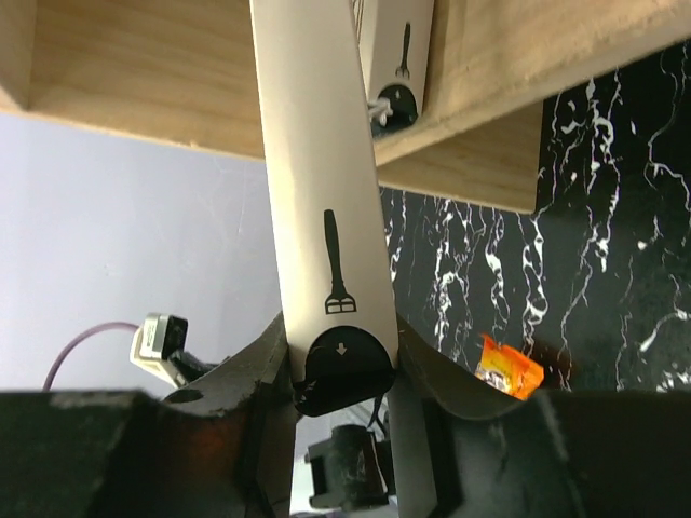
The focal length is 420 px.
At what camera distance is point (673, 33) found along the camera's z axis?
0.120 m

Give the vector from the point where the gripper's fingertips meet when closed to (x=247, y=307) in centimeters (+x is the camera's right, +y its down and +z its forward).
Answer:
(-17.6, 5.6, 58.6)

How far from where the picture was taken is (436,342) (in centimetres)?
54.2

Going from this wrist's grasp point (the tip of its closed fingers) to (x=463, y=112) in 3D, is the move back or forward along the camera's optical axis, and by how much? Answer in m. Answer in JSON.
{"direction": "forward", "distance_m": 0.042}

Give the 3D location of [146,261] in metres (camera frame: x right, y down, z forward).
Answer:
(-0.324, -0.003, 0.669)

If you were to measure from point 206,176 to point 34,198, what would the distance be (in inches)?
9.59

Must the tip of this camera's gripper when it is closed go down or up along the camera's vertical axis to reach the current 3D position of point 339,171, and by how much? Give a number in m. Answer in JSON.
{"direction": "up", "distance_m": 0.046}

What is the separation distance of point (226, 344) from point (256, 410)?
0.687 meters

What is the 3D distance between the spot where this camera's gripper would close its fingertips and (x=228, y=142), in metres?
0.198

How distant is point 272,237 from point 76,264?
0.993 ft

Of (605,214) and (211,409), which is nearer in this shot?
(211,409)

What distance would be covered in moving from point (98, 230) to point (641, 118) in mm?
691

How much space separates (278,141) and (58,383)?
701mm

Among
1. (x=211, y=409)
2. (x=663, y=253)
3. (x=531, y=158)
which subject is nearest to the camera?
(x=211, y=409)

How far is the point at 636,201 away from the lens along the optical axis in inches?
12.85

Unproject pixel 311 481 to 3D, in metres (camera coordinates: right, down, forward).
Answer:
(-0.043, 0.244, 0.470)

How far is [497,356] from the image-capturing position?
15.78 inches

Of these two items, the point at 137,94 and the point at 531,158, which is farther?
the point at 531,158

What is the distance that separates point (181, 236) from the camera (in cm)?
68.5

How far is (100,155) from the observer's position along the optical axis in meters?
0.631

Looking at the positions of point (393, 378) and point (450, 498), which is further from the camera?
point (393, 378)

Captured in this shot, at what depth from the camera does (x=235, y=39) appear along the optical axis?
0.968 ft

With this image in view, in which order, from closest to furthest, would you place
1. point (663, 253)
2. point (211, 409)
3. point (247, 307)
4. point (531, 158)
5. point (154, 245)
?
point (211, 409) < point (663, 253) < point (531, 158) < point (154, 245) < point (247, 307)

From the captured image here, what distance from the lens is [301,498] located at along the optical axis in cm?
47.3

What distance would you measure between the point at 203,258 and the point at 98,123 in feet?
1.486

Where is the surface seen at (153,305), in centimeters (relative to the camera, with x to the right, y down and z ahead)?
(-31.6, 6.8, 67.9)

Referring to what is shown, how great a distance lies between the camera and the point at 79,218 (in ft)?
2.063
